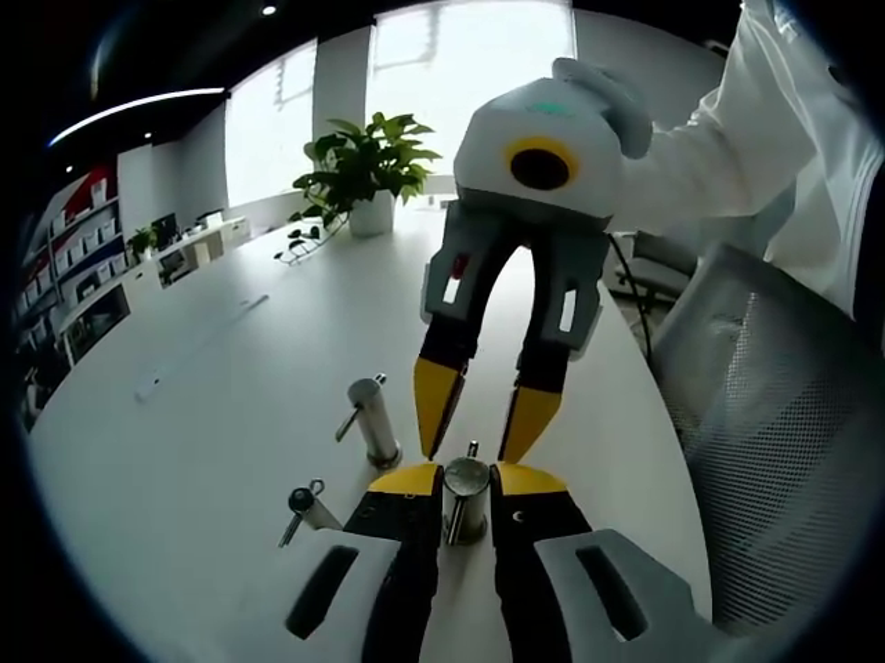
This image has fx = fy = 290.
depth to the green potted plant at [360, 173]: 63.2 centimetres.
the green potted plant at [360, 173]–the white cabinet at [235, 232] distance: 272.0 centimetres.
